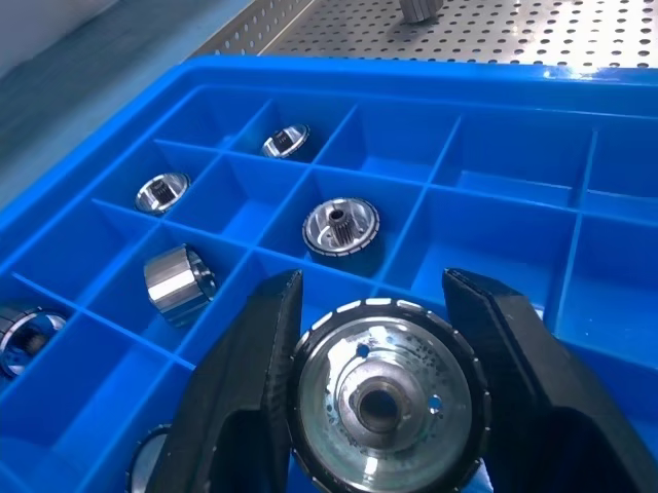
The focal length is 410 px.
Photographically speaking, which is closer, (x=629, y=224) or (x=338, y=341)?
(x=338, y=341)

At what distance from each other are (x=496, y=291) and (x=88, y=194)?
8.47 inches

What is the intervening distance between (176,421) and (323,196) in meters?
0.159

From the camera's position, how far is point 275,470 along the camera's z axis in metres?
0.066

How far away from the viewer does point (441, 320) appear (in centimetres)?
8.4

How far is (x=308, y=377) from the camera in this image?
83 mm

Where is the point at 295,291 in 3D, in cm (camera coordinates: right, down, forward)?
(-0.7, 0.9, 9.5)

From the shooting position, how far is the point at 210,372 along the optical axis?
0.067 meters

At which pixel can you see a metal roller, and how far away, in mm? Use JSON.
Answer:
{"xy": [386, 399], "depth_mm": 77}

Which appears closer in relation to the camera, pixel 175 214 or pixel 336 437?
pixel 336 437

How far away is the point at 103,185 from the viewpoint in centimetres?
22.3

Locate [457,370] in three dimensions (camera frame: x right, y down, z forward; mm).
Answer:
(26, 23, 79)

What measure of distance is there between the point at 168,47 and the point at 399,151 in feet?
1.247

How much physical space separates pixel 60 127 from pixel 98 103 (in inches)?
1.78

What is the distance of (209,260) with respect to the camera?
7.86 inches

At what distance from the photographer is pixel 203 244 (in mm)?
193

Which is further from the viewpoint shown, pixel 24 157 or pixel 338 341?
pixel 24 157

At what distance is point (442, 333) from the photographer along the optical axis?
0.083m
